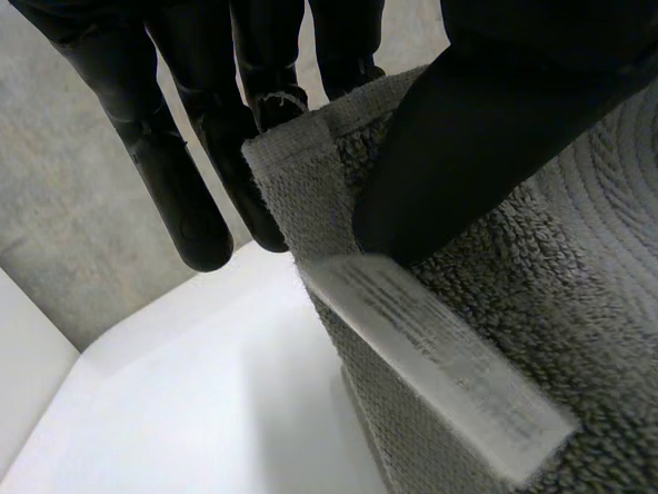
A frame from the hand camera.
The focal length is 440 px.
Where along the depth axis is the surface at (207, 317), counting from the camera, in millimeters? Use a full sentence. The z-distance from the camera to the surface at (207, 317) is 391 mm.
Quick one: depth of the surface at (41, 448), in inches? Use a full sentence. Seen from the camera, the surface at (41, 448) lies at a depth of 13.2 in.
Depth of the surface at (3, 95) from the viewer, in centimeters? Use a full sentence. The surface at (3, 95) has a depth from the camera of 44.6 cm.
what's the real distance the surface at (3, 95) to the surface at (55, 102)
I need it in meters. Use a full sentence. A string stretched from the surface at (3, 95) to the surface at (55, 102) would measure 0.046 m.
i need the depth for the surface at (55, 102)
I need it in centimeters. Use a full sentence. The depth of the surface at (55, 102) is 45.8 cm.
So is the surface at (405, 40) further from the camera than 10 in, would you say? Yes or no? yes
